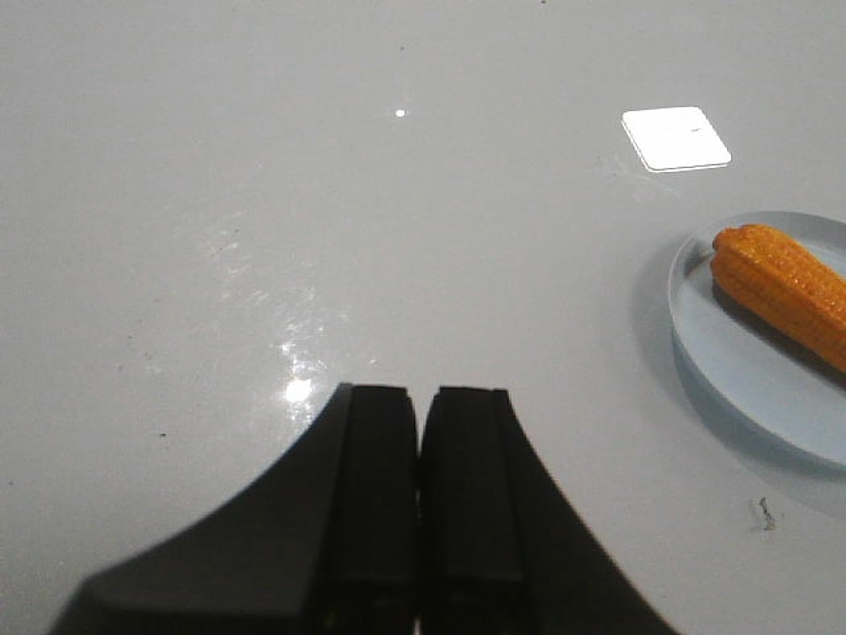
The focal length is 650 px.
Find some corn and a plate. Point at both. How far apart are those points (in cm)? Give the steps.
Corn: pixel (762, 267), depth ≈ 38.1 cm
Plate: pixel (773, 382), depth ≈ 37.5 cm
Difference in the image plane ≈ 6.6 cm
Depth difference = 38.1 − 37.5 = 0.6 cm
Straight-line distance = √(difference in the image plane² + depth difference²) = √(6.6² + 0.6²) = 6.6 cm
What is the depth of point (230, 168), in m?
0.479
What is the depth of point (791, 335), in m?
0.382
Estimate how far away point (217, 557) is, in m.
0.068
